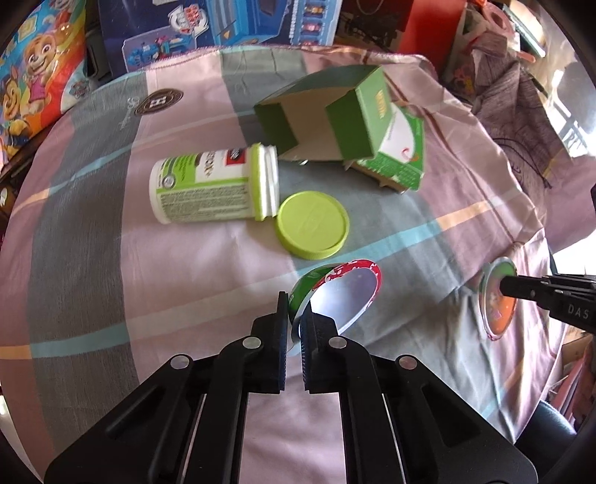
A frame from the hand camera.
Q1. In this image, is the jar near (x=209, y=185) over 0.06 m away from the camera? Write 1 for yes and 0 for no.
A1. 1

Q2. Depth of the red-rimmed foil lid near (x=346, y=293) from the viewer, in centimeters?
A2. approx. 12.7 cm

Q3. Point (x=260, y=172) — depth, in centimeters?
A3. approx. 13.5 cm

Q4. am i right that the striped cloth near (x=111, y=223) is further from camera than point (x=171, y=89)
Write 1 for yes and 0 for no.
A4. 0

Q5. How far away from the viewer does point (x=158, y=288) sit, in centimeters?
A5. approx. 14.2 cm

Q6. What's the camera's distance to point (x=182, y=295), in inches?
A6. approx. 5.6 in

